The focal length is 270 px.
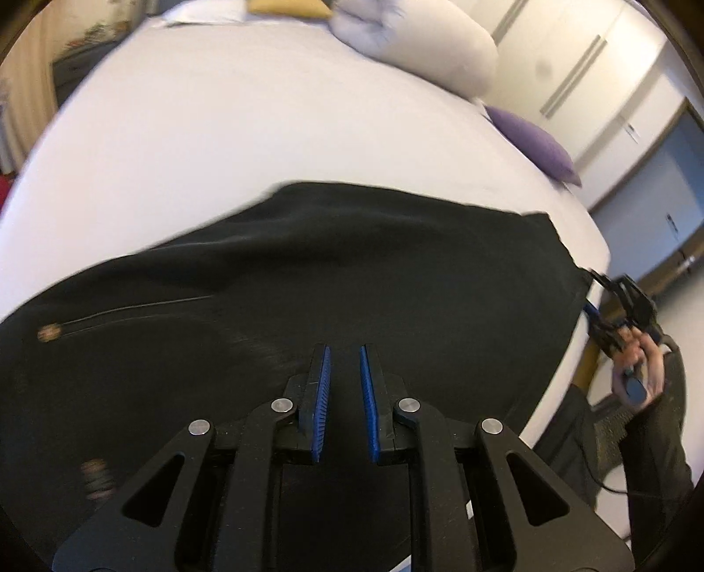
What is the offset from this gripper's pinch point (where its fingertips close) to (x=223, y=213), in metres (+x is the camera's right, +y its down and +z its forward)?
(-0.113, -0.101, 0.097)

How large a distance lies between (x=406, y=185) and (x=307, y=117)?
0.629ft

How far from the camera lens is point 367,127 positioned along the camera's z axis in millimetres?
414

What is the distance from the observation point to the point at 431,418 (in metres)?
0.073

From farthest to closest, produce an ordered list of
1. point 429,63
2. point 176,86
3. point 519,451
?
point 429,63
point 176,86
point 519,451

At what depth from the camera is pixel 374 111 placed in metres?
0.472

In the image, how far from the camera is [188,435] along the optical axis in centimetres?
6.2

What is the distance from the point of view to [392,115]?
1.602ft

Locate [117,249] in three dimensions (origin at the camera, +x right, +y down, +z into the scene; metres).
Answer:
(-0.197, -0.032, 0.173)

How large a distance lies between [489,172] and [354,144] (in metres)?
0.365

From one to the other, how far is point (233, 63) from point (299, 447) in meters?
0.707

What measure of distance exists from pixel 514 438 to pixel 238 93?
0.532m

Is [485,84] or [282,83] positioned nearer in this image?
[282,83]

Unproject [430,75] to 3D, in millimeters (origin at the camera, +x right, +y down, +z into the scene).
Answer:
(351, -871, 837)

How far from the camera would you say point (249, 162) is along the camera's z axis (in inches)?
10.80

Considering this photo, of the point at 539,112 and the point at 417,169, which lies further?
the point at 539,112

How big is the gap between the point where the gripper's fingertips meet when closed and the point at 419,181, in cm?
32.7

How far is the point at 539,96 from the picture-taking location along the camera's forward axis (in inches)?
57.01

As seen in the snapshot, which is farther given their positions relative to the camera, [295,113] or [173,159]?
[295,113]

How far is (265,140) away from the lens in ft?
0.997

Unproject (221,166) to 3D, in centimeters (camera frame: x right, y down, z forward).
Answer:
(-13.7, -13.2, 25.8)

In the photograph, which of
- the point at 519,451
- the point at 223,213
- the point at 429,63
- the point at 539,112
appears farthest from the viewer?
the point at 539,112

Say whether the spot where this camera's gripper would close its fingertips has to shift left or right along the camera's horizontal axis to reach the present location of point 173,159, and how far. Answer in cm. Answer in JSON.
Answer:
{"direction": "left", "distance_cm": 19.5}

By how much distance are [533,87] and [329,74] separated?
2.212 metres

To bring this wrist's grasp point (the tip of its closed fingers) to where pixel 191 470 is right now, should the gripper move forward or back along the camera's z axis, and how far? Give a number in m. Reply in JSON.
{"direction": "back", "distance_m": 0.081}

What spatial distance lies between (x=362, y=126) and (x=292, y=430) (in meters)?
0.466

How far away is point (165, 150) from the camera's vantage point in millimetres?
242
